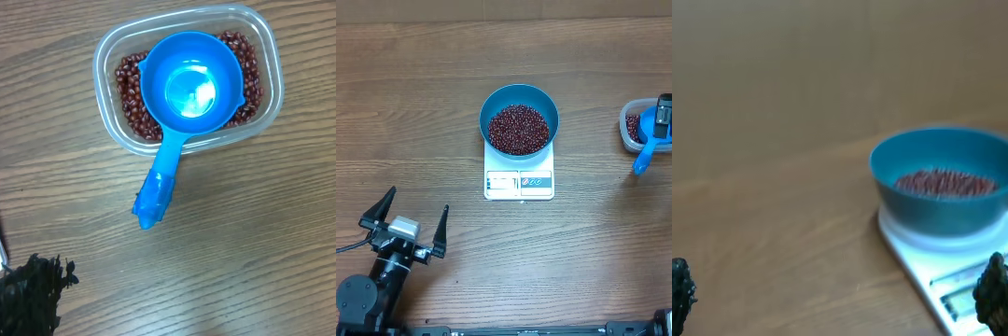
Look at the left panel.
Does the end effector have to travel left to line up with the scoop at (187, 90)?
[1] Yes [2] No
[1] Yes
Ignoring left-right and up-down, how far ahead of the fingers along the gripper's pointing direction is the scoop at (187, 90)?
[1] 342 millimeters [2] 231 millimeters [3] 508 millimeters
[2] 231 millimeters
